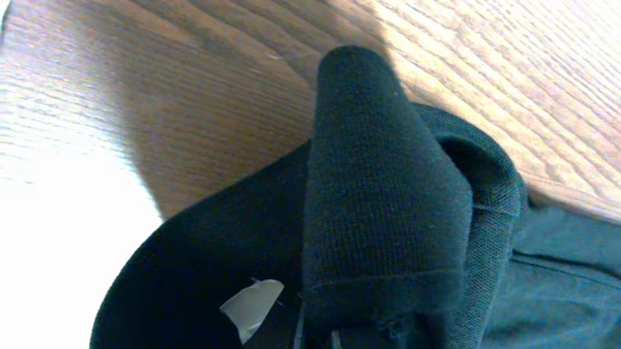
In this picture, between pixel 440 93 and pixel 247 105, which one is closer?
pixel 247 105

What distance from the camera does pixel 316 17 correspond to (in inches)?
6.81

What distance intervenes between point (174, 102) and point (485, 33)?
0.215 m

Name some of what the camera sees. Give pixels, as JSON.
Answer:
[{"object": "white tag", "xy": [252, 305]}]

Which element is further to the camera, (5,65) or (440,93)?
(440,93)

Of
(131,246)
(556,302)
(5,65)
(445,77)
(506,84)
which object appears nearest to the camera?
(5,65)

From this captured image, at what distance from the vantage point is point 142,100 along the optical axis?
0.482ft

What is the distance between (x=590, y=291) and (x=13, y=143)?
0.483 metres

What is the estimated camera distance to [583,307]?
336 millimetres

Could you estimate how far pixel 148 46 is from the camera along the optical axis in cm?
14.4

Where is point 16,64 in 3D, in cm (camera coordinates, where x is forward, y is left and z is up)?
(12.7, 12.0, 4.5)

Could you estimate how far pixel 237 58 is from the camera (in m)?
0.160

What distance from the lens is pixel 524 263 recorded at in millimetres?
289

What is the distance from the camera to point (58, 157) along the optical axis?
0.138m

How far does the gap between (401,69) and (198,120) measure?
5.05 inches

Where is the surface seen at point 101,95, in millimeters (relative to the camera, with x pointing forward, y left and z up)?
(140, 95, 36)

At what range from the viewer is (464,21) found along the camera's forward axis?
21.5 centimetres

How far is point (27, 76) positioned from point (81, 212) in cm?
6.2
